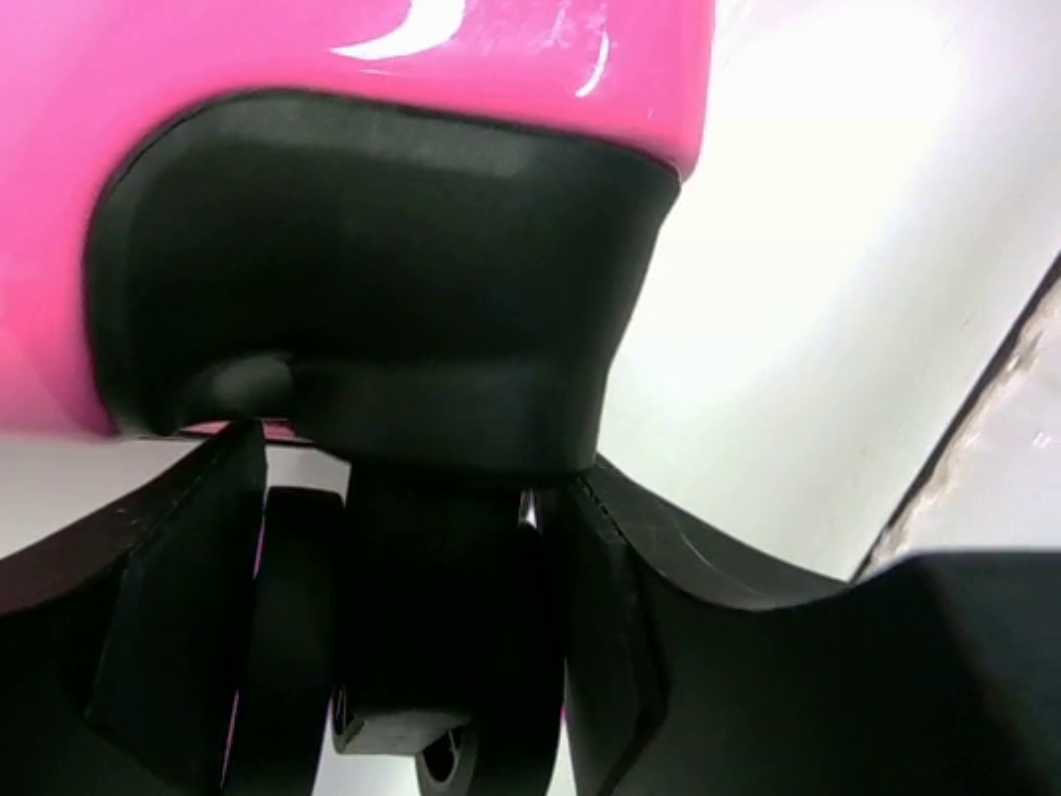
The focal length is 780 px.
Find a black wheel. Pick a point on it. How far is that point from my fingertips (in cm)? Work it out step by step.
Where the fingertips would meet: at (397, 438), depth ≈ 14.9 cm
Black wheel: at (287, 687), depth ≈ 10.9 cm
Forward = object depth - fingertip depth = 10.9 - 14.9 = -4.0 cm
Right of the fingertips ≈ -1.4 cm
Down from the fingertips ≈ 3.1 cm
Distance = √(forward² + right² + down²) = √((-4.0)² + (-1.4)² + 3.1²) = 5.3 cm
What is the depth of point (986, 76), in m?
0.305
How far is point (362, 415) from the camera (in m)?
0.104
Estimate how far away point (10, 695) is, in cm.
5.8
